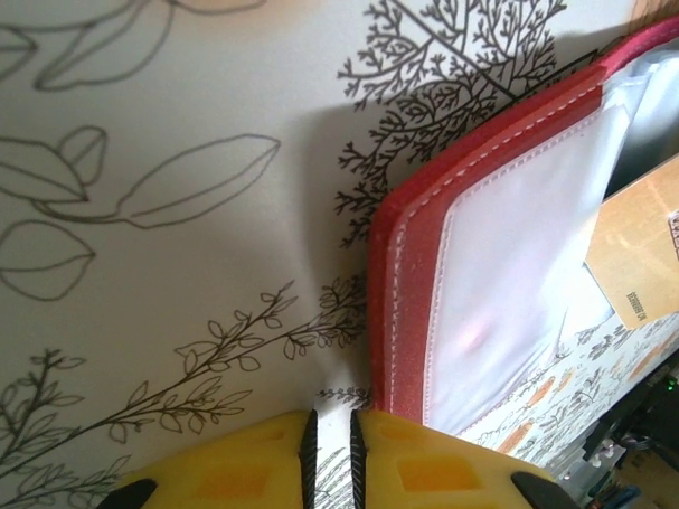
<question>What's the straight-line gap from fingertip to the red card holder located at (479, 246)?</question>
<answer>Approximately 4.9 centimetres</answer>
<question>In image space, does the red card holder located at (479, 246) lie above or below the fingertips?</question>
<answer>Above</answer>
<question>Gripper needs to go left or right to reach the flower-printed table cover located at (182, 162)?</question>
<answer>Left</answer>
